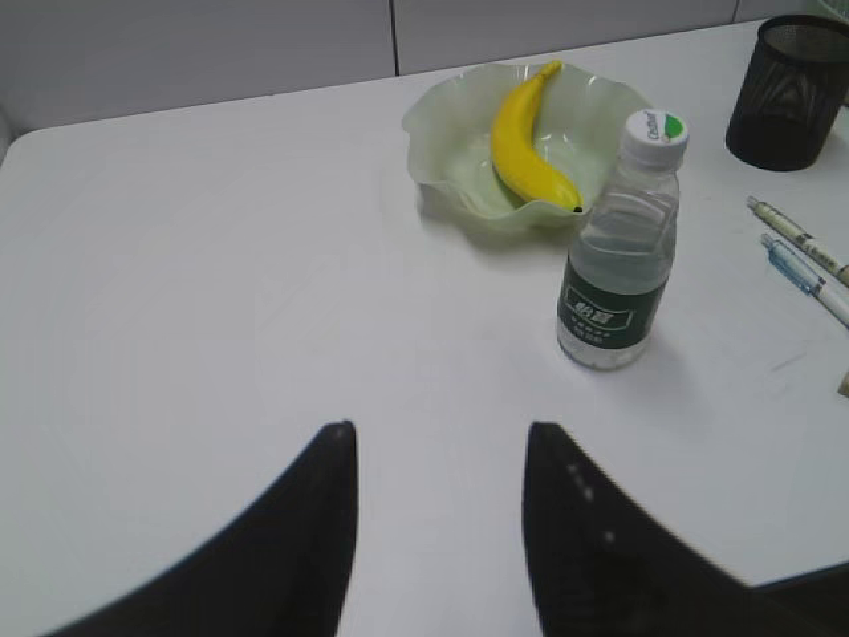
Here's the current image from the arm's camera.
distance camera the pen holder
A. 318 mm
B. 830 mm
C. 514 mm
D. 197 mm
C. 514 mm
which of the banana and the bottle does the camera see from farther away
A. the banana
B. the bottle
A. the banana
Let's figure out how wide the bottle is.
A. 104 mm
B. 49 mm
B. 49 mm
